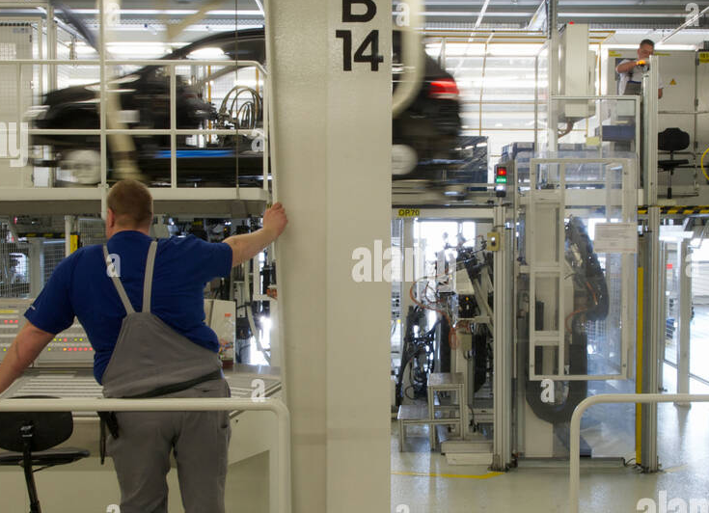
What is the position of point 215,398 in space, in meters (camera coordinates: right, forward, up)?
(-0.57, 2.96, -0.59)

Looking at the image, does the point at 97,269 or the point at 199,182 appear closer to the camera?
the point at 97,269

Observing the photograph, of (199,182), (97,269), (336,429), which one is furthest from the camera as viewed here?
(199,182)

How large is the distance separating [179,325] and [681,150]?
238 inches

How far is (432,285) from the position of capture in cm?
756

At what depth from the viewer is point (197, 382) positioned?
317 centimetres

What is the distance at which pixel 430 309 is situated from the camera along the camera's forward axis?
708 centimetres

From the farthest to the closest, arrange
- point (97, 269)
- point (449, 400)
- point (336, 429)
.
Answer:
point (449, 400) → point (336, 429) → point (97, 269)

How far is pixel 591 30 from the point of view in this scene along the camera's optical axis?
1072 cm

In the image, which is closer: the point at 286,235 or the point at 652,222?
the point at 286,235

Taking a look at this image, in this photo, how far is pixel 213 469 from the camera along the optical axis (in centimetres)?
317

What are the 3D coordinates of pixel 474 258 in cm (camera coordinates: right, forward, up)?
(114, 673, -3)

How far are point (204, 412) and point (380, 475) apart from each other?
111cm

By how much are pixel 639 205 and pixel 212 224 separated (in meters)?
5.16

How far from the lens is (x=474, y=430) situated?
674 centimetres

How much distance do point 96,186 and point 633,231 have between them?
4.08m

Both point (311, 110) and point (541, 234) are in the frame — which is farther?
point (541, 234)

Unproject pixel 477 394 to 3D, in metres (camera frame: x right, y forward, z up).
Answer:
(1.27, 7.28, -1.44)

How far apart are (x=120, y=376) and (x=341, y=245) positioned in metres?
1.31

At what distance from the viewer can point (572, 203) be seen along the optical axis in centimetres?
600

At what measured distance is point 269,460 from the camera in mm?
4130

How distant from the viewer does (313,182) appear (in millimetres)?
3898

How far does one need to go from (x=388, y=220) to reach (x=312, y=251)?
0.45m
